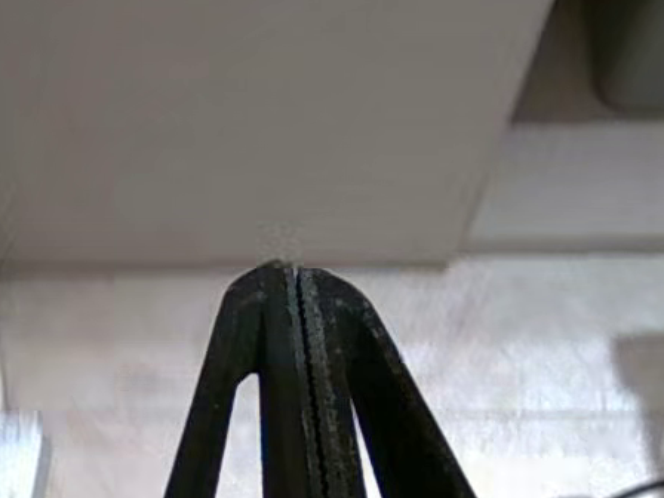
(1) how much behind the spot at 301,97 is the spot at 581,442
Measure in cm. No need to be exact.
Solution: 18cm.
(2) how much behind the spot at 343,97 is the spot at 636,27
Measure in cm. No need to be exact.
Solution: 18cm.
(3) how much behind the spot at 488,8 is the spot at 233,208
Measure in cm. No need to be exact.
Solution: 20cm.
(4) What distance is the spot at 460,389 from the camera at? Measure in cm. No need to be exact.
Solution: 82cm.
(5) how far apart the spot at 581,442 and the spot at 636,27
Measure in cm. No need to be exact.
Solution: 33cm.
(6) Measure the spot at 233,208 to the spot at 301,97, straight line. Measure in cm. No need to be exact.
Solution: 15cm.
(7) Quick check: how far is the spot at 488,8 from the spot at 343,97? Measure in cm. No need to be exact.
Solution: 11cm.
